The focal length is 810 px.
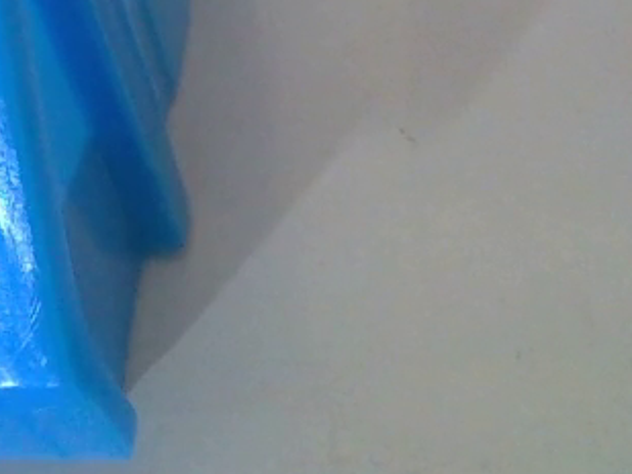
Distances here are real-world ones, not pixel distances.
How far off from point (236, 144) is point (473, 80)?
0.225 feet

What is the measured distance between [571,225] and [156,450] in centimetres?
10.8

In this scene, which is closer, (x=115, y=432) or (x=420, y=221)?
(x=115, y=432)

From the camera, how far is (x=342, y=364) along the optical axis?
179mm

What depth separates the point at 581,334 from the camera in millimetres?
178

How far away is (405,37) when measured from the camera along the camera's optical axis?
23.6 cm

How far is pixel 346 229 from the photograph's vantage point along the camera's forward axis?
0.653 feet

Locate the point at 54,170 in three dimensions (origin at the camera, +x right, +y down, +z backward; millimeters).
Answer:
(-37, -10, -113)

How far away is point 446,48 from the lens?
232 mm

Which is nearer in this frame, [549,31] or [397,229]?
[397,229]

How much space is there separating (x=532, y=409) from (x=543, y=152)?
69 millimetres

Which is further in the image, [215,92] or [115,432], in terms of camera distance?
[215,92]

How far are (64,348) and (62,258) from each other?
14 mm

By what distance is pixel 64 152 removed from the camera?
0.149 meters

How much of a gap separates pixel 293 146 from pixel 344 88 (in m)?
0.025

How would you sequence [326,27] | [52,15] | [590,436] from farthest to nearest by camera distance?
[326,27]
[590,436]
[52,15]

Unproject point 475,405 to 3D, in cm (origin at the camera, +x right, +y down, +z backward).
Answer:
(3.3, 3.5, -17.1)

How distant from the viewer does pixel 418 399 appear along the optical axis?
17.3cm

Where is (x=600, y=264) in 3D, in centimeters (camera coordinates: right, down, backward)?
(6.5, 0.6, -18.6)

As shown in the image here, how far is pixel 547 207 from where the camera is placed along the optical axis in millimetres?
197

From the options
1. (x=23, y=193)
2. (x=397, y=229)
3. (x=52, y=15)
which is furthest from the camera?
(x=397, y=229)

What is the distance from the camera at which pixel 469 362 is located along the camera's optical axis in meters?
0.177
